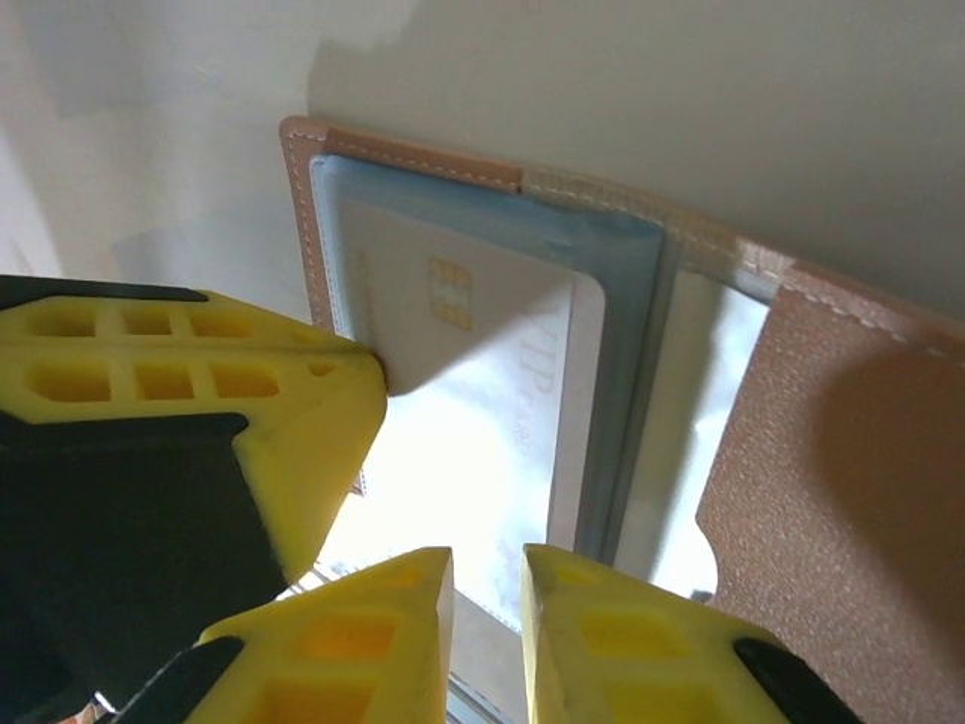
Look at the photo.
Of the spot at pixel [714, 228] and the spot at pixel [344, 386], the spot at pixel [344, 386] is higher.
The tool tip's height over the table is 3.2 cm.
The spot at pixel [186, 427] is 5.4 cm above the table.
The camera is 7.6 cm above the table.
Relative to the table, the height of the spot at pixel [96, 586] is 7.3 cm.
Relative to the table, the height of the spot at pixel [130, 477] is 6.3 cm.
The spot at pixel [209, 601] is 6.2 cm above the table.
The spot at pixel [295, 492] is 4.5 cm above the table.
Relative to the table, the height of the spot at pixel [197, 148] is 0.0 cm.
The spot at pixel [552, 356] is 1.5 cm above the table.
